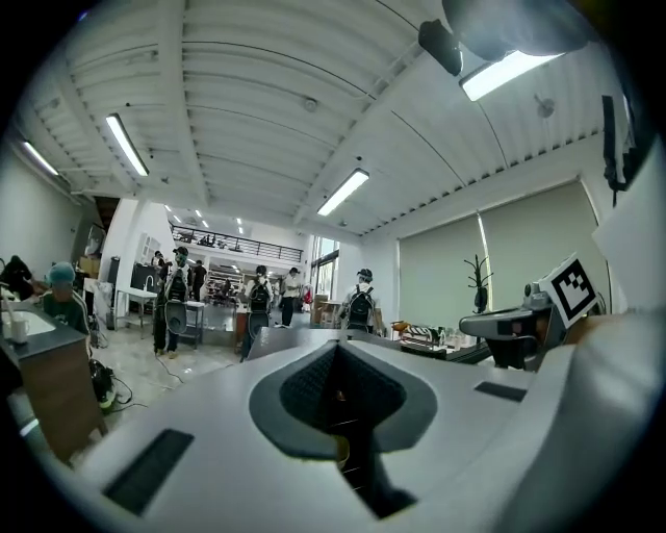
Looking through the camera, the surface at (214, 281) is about 3.85 m away.
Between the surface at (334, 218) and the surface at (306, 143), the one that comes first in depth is the surface at (306, 143).
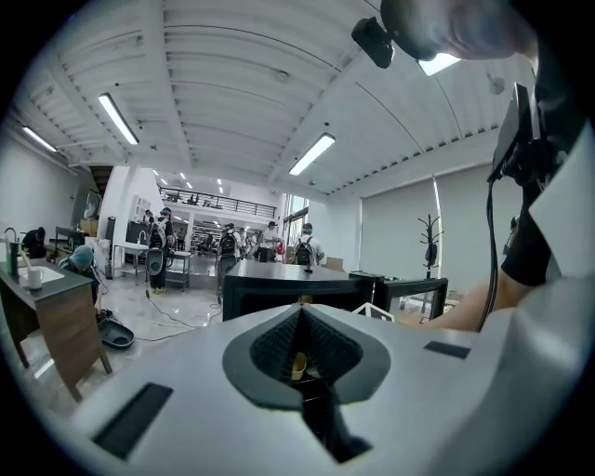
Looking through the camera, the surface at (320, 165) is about 2.66 m away.
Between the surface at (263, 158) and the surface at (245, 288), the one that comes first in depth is the surface at (245, 288).
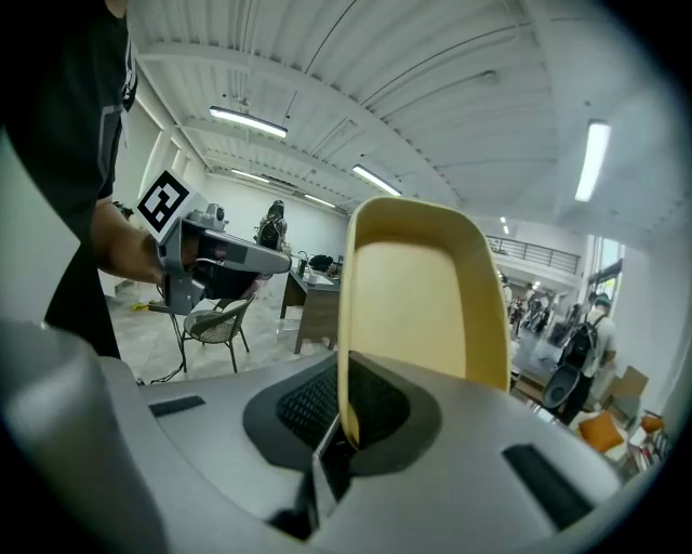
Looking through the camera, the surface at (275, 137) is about 2.41 m away.
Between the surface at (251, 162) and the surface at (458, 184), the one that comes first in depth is the surface at (458, 184).
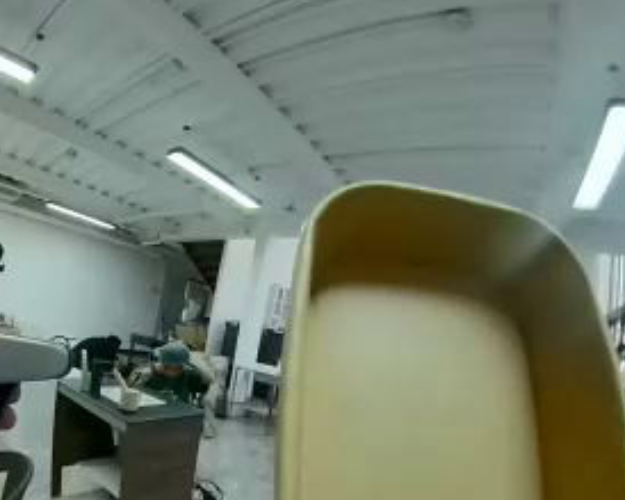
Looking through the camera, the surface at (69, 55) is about 2.13 m away.
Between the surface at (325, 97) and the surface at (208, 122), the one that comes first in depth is the surface at (325, 97).
